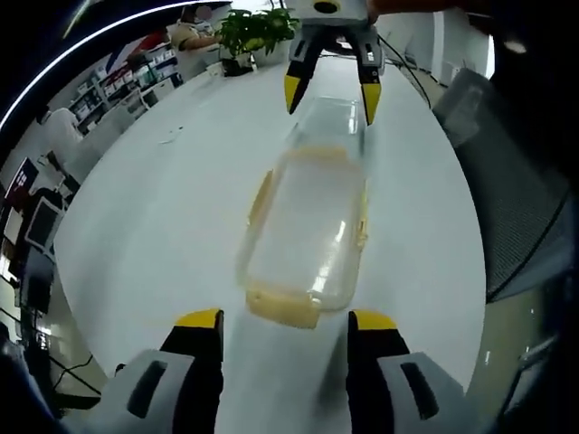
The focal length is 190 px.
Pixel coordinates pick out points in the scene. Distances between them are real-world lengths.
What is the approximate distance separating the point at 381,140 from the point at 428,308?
0.233 m

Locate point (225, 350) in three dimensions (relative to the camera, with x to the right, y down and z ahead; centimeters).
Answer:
(-5.3, 11.0, 13.5)

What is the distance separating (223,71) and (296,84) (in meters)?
0.702

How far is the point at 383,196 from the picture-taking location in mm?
191

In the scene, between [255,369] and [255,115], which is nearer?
[255,369]

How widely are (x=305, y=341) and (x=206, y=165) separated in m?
0.263

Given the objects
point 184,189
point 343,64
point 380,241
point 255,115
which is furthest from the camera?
point 343,64

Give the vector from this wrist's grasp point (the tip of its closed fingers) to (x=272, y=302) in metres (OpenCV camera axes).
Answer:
(-0.009, 0.014, 0.023)

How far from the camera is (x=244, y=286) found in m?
0.164

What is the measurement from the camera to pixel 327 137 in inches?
10.10

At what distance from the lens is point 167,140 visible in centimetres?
35.5

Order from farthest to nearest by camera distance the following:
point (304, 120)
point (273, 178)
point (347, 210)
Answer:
point (304, 120) > point (273, 178) > point (347, 210)

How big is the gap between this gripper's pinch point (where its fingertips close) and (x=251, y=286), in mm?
49

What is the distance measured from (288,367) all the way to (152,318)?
0.503ft

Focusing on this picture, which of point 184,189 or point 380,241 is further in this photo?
point 184,189

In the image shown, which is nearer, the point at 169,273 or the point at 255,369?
the point at 255,369

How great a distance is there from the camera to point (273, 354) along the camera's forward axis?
5.10 inches

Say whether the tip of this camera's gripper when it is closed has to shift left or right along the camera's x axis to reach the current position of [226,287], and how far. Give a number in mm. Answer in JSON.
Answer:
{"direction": "left", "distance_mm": 53}

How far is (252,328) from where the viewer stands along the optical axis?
14.3 centimetres

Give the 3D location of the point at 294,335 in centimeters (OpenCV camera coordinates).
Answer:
(0.6, 9.1, 13.6)

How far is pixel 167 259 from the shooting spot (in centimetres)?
19.0

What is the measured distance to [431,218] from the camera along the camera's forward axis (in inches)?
6.60

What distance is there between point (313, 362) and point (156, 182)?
34.3 centimetres

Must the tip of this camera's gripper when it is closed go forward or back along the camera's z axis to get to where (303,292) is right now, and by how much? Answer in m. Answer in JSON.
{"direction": "forward", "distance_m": 0.029}

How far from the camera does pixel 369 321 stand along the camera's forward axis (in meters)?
0.089

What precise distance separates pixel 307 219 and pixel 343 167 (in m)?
0.086

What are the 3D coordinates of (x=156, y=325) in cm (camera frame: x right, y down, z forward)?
(-14.1, 11.0, 15.0)
